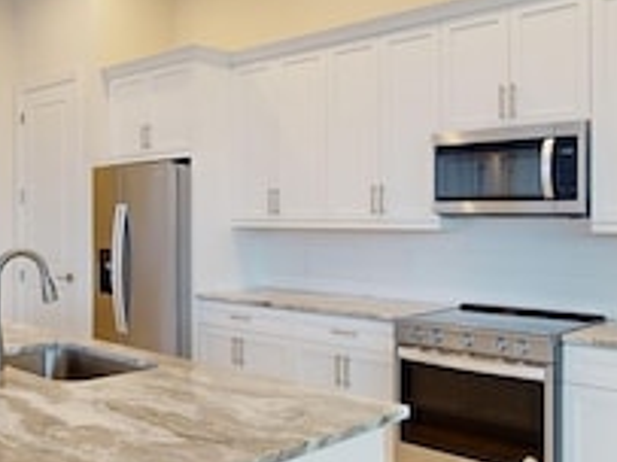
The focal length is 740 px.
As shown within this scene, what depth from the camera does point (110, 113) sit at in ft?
16.2

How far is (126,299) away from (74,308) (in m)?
0.74

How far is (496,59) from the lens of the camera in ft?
11.2

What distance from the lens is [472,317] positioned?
3.35 m

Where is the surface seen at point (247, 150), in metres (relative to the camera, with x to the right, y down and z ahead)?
(-0.40, -0.50, 4.53)

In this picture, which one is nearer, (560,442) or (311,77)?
(560,442)

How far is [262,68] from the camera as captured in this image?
14.4ft

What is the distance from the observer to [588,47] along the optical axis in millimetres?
3154

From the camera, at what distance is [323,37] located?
4.04 meters

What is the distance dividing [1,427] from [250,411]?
0.55 meters

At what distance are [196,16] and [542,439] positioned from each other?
3.80 metres

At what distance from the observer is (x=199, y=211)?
4365mm

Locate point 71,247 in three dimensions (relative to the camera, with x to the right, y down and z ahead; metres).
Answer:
(-1.70, 0.11, 5.10)

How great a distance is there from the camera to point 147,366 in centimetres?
220

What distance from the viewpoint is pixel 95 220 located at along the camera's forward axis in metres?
4.92

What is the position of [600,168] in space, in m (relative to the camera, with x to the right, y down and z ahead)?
(1.19, -0.26, 3.15)

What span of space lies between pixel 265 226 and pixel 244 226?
0.59 ft

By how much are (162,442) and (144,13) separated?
4409 millimetres

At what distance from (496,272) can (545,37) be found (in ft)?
3.82
